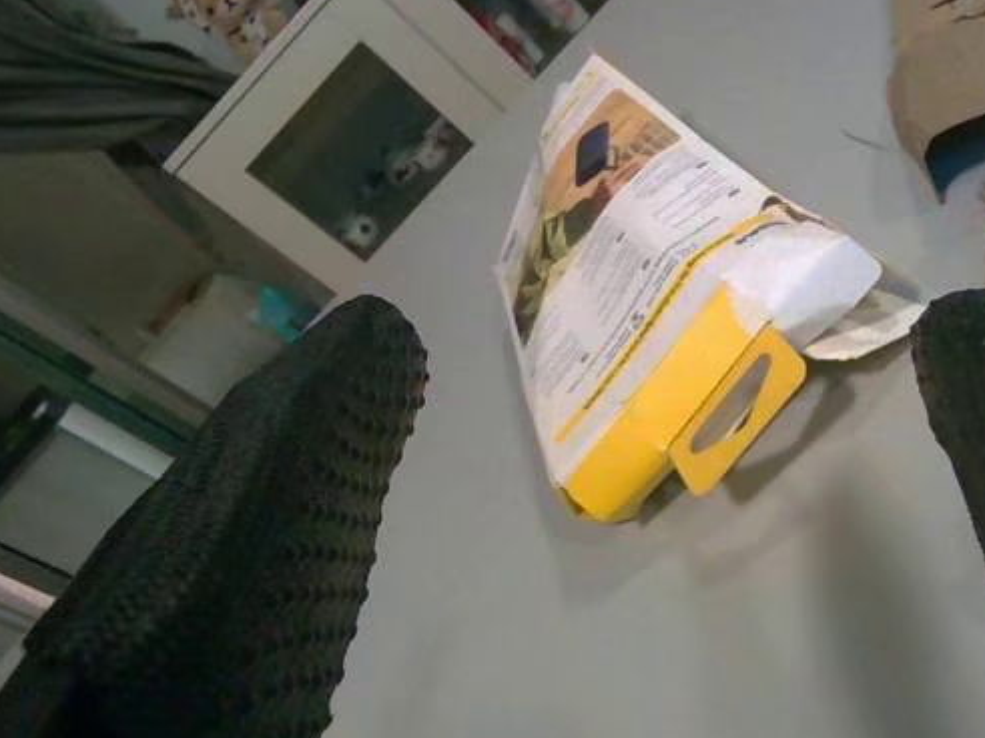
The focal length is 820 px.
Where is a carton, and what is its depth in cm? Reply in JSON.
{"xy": [650, 269], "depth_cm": 23.5}
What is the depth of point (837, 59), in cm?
32.6
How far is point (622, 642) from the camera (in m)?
0.212
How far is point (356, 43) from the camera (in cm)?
103.2
